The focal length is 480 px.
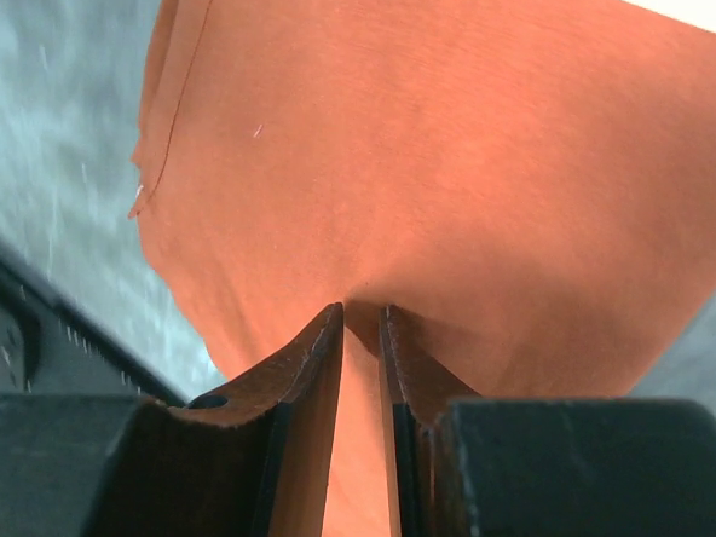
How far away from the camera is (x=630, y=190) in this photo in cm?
10.2

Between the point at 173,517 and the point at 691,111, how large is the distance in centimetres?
11.0

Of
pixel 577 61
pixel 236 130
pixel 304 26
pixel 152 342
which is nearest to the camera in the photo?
pixel 577 61

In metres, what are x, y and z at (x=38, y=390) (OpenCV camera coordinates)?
(-0.200, 0.076, 0.305)

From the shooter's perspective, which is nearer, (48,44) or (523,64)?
(523,64)

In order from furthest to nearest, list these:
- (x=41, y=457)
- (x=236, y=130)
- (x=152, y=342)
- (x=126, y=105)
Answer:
(x=152, y=342) → (x=126, y=105) → (x=236, y=130) → (x=41, y=457)

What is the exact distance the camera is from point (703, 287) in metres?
0.104

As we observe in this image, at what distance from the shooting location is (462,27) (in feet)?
0.349

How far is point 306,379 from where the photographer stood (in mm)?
88

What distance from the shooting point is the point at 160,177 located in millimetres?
175

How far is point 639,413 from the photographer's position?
32mm

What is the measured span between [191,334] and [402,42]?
151 mm

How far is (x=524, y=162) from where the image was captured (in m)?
0.111

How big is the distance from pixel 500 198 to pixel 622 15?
0.150ft

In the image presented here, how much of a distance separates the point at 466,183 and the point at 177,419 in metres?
0.097

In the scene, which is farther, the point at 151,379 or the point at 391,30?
the point at 151,379

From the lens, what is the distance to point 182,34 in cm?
14.6

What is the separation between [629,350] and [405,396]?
7.1 cm

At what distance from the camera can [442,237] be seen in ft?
0.418

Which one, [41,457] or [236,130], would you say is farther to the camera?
[236,130]

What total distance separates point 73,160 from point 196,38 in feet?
0.310

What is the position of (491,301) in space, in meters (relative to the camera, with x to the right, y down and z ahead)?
(0.036, 0.009, 0.127)

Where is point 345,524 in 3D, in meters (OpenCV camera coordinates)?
(-0.005, 0.104, 0.194)
